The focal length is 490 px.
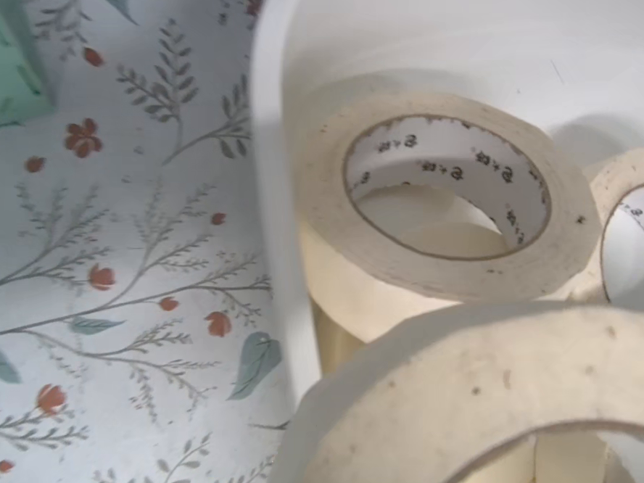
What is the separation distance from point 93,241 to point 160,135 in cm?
5.6

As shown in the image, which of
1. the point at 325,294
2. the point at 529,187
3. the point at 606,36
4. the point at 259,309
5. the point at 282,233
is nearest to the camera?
the point at 282,233

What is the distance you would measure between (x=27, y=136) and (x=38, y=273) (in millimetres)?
58

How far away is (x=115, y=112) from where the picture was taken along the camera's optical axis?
230 mm

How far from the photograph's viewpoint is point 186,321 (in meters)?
0.222

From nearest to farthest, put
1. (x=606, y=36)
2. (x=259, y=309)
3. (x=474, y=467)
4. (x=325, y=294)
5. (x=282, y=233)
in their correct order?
1. (x=474, y=467)
2. (x=282, y=233)
3. (x=325, y=294)
4. (x=259, y=309)
5. (x=606, y=36)

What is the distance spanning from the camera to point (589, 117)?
29.7cm

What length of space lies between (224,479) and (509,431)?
0.173 meters

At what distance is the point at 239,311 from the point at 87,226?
77mm

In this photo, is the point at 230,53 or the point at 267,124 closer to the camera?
the point at 267,124

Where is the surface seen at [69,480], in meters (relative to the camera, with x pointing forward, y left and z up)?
(0.199, 0.109, -0.096)

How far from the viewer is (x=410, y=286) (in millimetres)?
172

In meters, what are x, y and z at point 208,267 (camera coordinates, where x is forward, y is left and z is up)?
(0.229, 0.054, -0.012)

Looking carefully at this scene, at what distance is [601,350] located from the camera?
0.278 feet

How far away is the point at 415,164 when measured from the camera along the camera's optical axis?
9.58 inches

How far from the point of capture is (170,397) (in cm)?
21.5

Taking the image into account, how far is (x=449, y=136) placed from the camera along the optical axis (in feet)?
0.756

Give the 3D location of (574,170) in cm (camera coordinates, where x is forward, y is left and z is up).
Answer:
(21.1, -10.5, 2.7)

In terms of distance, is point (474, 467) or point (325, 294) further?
point (325, 294)

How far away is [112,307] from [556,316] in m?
0.187

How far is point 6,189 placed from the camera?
21.2cm

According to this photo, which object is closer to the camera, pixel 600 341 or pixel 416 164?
pixel 600 341

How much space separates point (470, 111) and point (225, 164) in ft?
0.382
